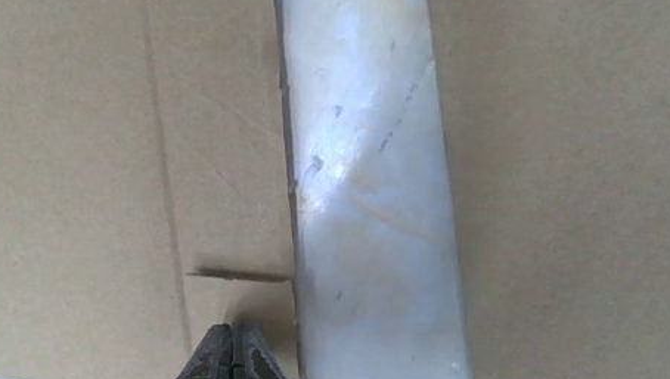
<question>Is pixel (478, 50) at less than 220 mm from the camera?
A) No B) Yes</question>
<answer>B</answer>
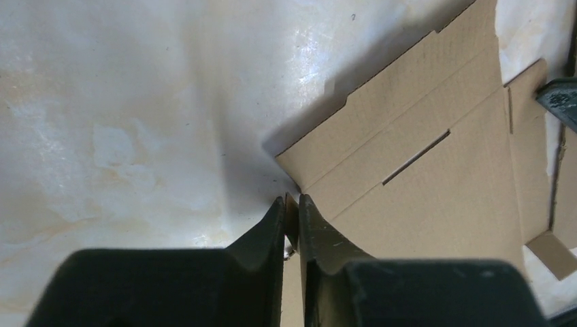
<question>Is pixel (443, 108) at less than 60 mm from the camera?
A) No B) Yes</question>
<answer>A</answer>
